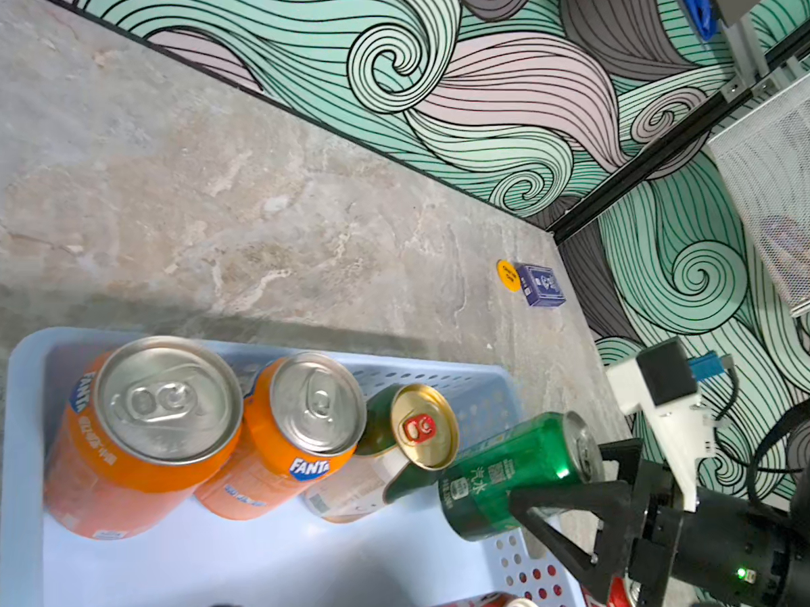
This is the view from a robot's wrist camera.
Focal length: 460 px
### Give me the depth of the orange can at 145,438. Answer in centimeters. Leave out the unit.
18

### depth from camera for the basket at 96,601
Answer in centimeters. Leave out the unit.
23

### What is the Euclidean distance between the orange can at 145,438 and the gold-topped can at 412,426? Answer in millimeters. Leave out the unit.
136

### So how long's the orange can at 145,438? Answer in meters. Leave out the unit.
0.11

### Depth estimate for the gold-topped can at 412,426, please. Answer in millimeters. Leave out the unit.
277

